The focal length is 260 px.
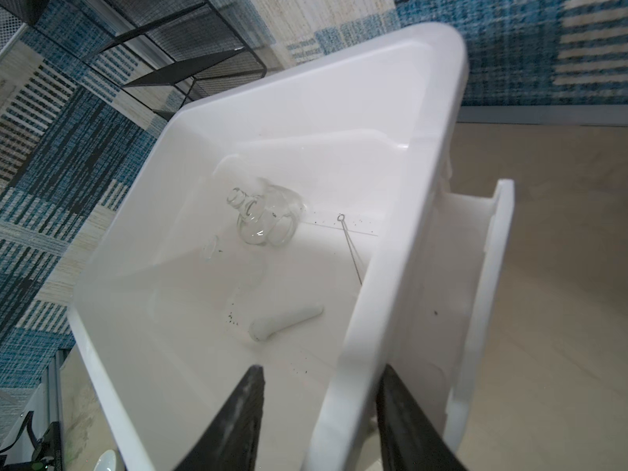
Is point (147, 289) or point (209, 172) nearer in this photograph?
point (147, 289)

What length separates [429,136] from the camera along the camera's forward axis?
10.7 centimetres

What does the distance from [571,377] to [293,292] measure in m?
0.247

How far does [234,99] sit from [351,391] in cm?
24.2

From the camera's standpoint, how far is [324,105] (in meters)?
0.195

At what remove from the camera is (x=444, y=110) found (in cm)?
10.9

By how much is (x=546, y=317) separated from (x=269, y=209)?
12.09 inches

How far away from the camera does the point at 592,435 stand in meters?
0.161

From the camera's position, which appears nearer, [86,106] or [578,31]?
[578,31]

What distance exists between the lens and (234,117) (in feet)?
0.876

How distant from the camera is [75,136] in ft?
2.039

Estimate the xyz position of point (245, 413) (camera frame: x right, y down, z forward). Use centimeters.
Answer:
(-1.9, 4.6, 7.4)

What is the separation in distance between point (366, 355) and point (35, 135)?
824mm

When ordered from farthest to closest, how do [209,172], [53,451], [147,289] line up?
[53,451] → [209,172] → [147,289]

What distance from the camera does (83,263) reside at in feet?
2.300

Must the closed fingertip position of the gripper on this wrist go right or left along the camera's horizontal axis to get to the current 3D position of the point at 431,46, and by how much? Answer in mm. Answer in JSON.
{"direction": "right", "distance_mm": 56}

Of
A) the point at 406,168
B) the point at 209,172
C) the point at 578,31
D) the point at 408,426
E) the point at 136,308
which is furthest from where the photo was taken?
the point at 209,172

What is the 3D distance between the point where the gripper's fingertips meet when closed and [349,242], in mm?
215

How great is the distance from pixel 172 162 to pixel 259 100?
0.157m

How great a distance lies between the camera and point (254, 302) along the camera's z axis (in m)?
0.350

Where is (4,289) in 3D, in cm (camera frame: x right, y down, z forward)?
(-70.0, 11.4, 62.0)

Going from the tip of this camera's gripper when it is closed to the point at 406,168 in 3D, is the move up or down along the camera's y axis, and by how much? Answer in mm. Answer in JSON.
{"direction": "up", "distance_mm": 75}

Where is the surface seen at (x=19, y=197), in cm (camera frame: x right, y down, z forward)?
(-64.1, -7.8, 59.3)

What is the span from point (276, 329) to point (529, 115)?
0.348 meters

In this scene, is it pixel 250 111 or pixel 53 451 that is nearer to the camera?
pixel 250 111

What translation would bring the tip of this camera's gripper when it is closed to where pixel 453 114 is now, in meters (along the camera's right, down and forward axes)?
(0.057, -0.097, 0.014)

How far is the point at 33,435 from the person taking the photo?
1.874ft
